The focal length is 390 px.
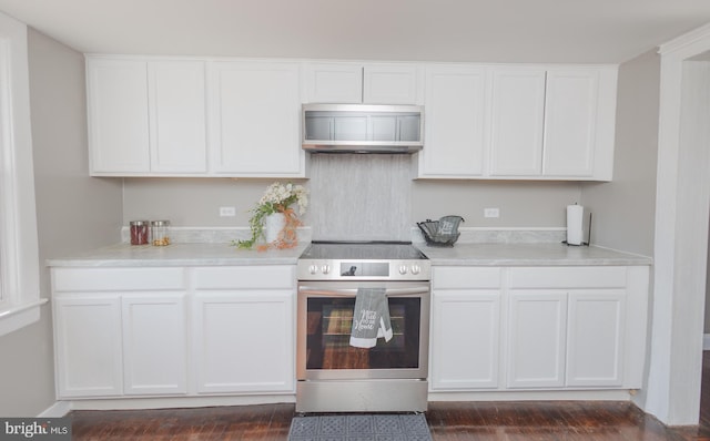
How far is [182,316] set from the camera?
2352 mm

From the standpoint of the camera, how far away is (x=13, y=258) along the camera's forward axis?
82.6 inches

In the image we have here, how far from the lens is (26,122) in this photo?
6.94 ft

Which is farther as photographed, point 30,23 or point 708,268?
point 708,268

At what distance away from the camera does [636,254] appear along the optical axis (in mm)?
2529

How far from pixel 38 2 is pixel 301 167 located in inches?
61.5

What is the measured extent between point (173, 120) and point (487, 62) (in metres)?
2.16

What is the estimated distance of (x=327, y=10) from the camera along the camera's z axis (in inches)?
75.5

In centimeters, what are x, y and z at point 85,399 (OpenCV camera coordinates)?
(-163, 109, 238)

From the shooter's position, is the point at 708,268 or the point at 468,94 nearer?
the point at 468,94

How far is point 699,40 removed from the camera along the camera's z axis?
2100mm

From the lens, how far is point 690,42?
214 cm

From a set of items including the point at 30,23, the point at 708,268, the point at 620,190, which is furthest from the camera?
the point at 708,268

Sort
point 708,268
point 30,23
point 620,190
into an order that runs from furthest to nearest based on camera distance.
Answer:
point 708,268, point 620,190, point 30,23

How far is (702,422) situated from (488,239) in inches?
65.0

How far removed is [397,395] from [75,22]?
275cm

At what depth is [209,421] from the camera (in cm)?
232

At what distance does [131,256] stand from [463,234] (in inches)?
91.8

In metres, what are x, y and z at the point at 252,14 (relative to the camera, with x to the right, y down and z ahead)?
(-0.52, -1.04, 1.98)

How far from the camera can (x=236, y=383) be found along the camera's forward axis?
240 centimetres

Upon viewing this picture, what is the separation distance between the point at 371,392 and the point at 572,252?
1670 mm

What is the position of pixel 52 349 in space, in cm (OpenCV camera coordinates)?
(-177, 76, 229)
